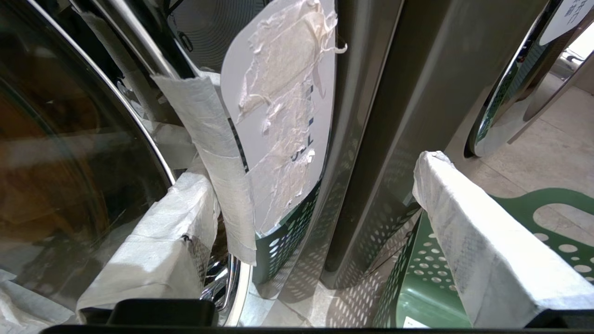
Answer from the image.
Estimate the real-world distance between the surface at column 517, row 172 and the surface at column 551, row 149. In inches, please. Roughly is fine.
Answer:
~7 inches
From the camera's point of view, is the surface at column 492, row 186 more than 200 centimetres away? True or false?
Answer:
false
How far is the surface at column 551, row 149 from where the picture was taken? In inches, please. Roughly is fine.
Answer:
~36 inches
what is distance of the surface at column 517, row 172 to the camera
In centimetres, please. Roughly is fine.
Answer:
~85 centimetres
